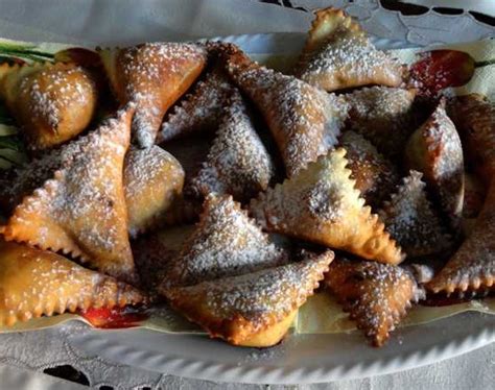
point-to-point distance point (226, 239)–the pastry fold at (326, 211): 53 mm
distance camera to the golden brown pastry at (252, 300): 593 mm
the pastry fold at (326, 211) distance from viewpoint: 627 mm
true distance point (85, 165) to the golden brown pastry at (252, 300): 120 mm
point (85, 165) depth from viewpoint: 643 mm
